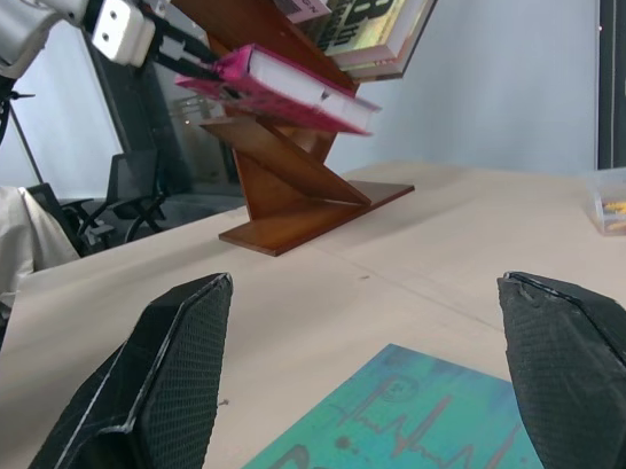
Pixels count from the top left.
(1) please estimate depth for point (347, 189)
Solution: 66.3 cm
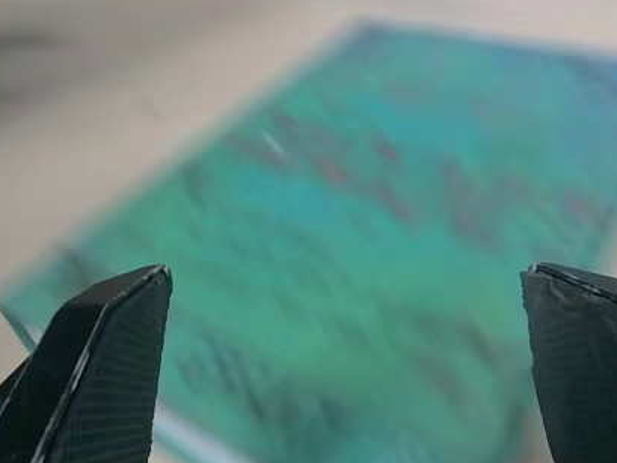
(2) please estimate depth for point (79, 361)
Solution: 6.7 cm
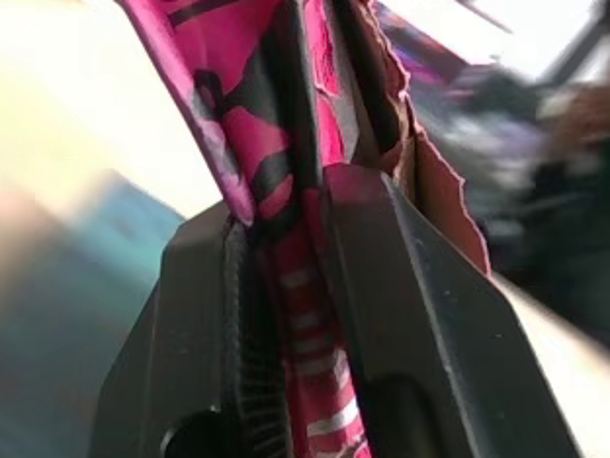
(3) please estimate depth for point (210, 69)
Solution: 8.0 cm
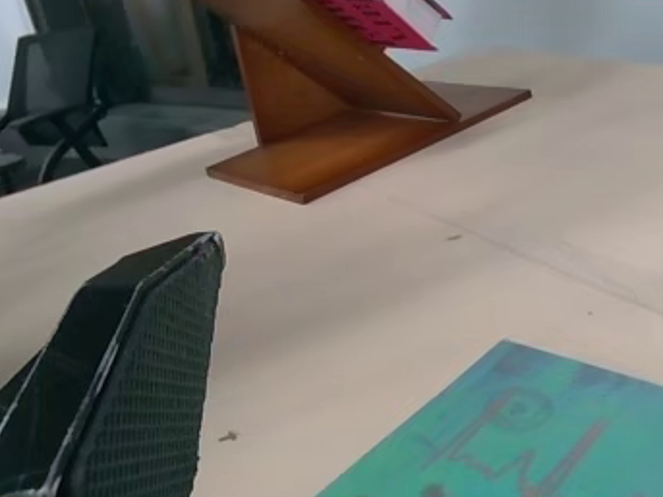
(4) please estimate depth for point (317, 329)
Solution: 41.5 cm
